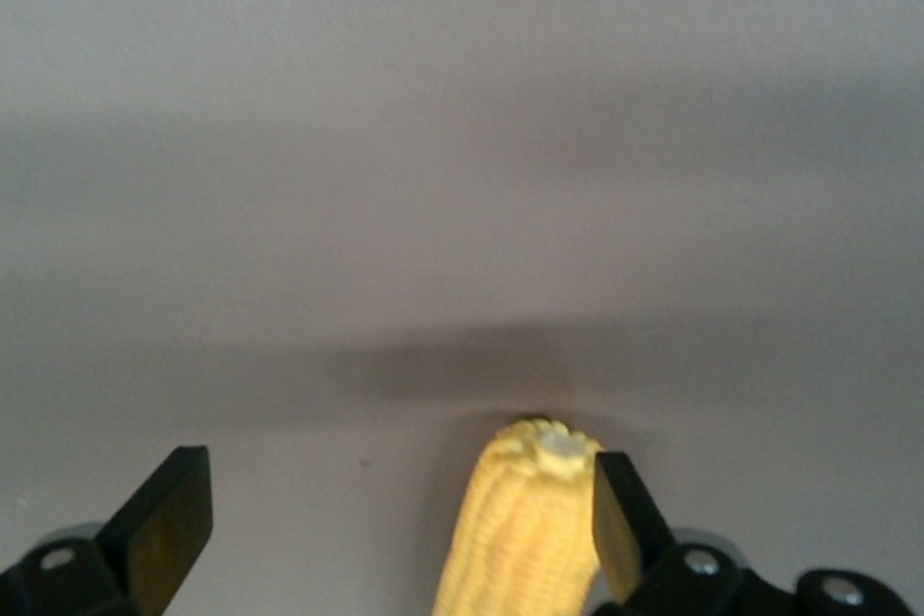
Q1. Is my end effector aligned on the corn seen at <520, 567> inside 2.6 cm? Reply YES or NO.
A1. NO

Q2. what's the forward distance to the corn seen at <520, 567> from the fingertips along the tool axis
A2. 3.9 cm

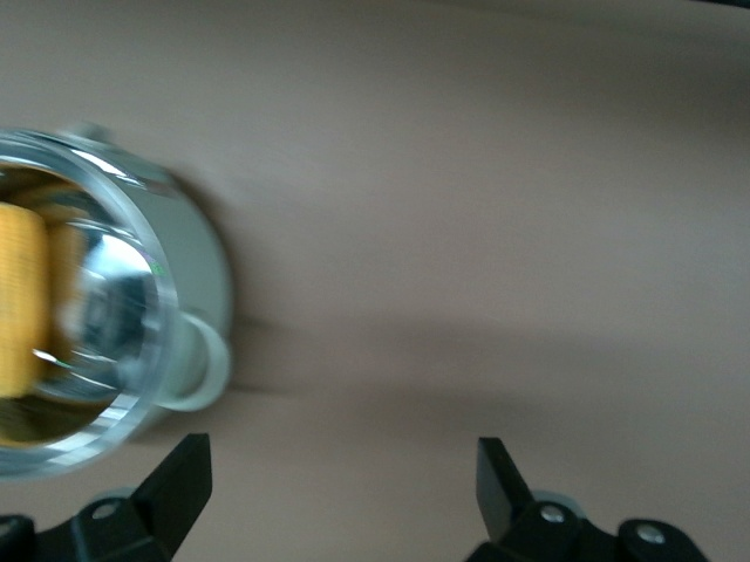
Q3. what's the forward distance to the corn seen at <25, 275> from the fingertips along the tool axis
A3. 16.6 cm

